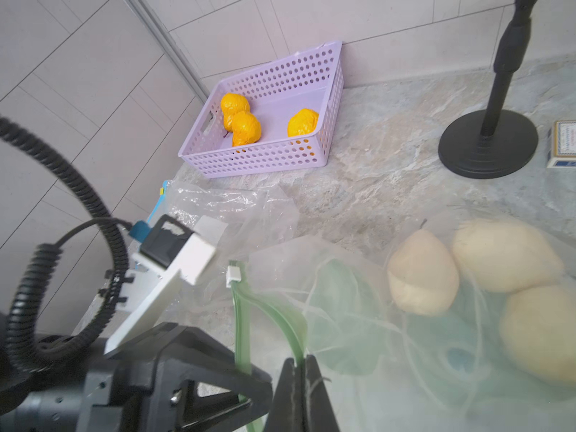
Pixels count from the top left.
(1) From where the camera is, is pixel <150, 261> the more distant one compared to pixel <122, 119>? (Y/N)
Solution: N
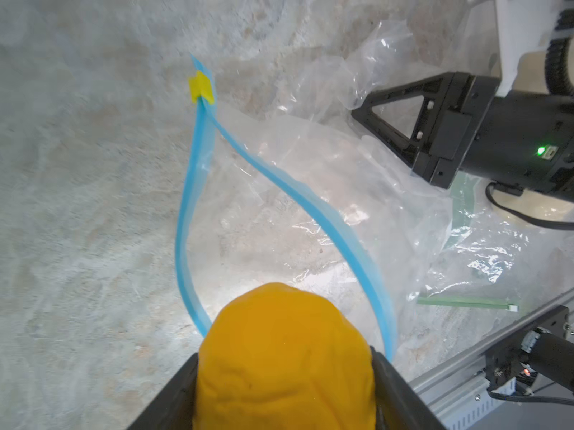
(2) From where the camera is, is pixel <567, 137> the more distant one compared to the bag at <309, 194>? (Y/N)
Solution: N
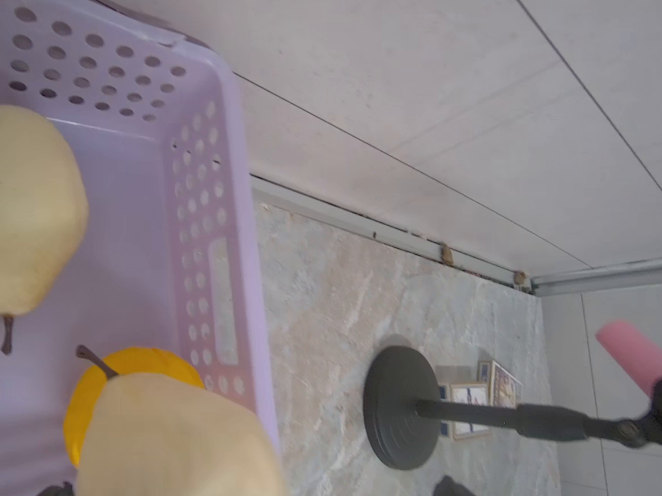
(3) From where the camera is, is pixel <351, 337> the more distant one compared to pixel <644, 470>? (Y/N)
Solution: N
